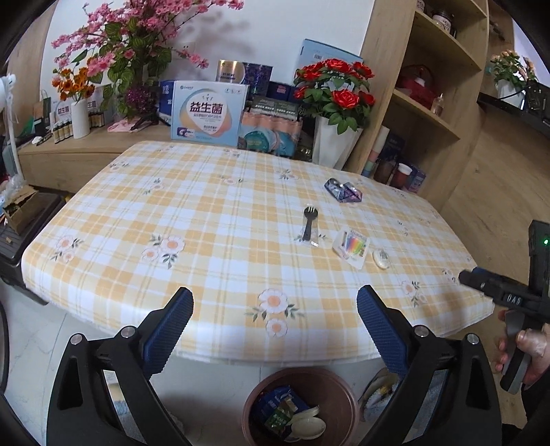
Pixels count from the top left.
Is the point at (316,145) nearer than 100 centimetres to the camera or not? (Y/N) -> Y
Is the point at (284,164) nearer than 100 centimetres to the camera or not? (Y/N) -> Y
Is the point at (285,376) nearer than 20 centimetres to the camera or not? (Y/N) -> N
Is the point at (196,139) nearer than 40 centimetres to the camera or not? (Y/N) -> N
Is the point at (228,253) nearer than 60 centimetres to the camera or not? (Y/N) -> Y
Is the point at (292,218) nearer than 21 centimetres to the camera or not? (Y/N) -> N
